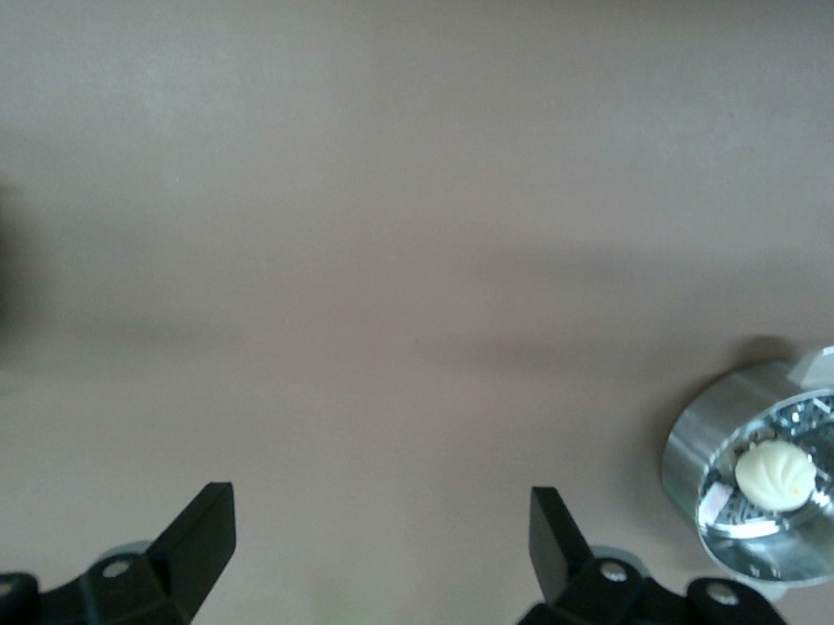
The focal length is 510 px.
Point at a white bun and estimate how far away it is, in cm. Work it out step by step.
Position in the image: (777, 473)
Edges: (776, 440), (776, 513)
Size in the image = 513 - 440 = 73 px
True size ≈ 8.2 cm
Depth = focal length * true size / size in the image = 510 * 8.2 / 73 = 57.3 cm
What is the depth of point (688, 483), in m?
0.534
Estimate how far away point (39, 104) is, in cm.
46.3
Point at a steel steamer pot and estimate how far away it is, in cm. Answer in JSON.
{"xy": [700, 449], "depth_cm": 52.3}
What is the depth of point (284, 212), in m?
0.498
